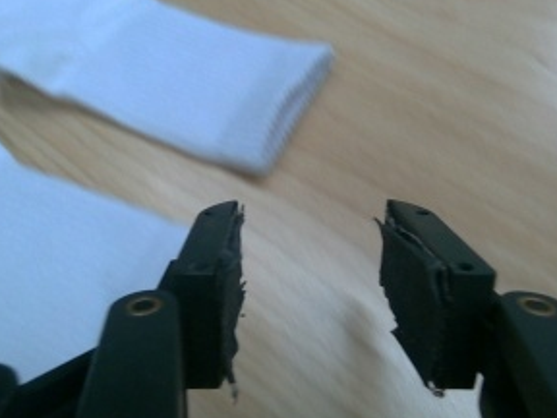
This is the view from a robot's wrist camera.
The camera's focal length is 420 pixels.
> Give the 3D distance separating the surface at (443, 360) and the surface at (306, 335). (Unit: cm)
Roughly 6.6 cm.
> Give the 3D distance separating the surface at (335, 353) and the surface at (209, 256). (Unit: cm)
Roughly 7.3 cm.
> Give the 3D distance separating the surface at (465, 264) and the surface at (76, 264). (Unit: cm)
Roughly 13.3 cm.
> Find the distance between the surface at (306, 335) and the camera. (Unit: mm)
Roughly 136 mm.
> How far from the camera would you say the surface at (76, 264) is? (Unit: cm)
Roughly 15.2 cm.
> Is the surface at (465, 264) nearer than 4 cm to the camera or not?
No.
